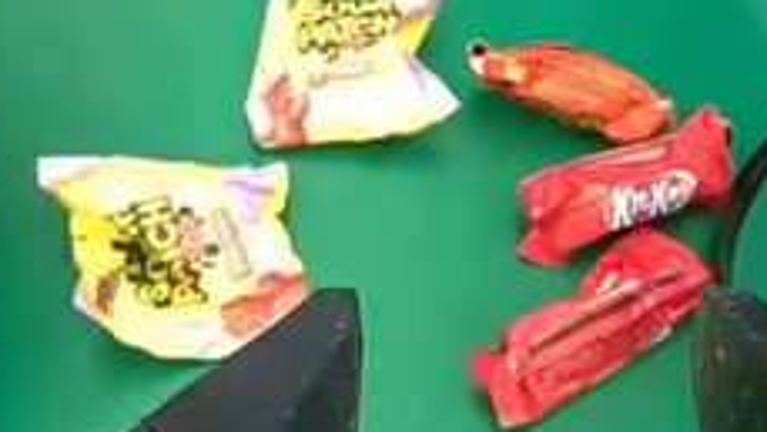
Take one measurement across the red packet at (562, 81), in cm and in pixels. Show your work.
Actual size ~ 7.6 cm
Opposite edges: (469, 46), (670, 123)
Size in pixels = sqrt((670 - 469)**2 + (123 - 46)**2) = 215 px
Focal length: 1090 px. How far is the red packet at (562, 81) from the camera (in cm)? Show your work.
Distance from the camera = focal length * actual size / size in pixels = 1090 * 7.6 / 215 = 38.5 cm
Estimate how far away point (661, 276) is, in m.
0.337
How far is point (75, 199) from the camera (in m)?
0.336
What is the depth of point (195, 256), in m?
0.330
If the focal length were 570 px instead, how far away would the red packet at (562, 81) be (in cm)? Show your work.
Distance from the camera = focal length * actual size / size in pixels = 570 * 7.6 / 215 = 20.1 cm
